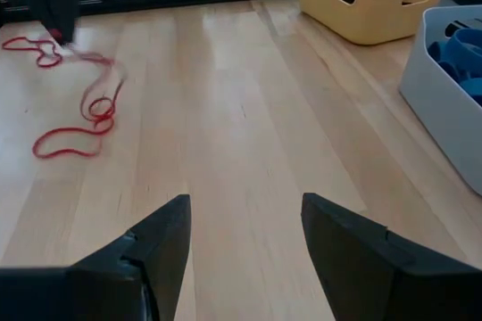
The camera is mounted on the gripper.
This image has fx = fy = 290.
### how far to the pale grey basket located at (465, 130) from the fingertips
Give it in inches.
9.1in.

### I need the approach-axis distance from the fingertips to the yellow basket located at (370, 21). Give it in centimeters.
32.3cm.

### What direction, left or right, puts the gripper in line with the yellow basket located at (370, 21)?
Right.

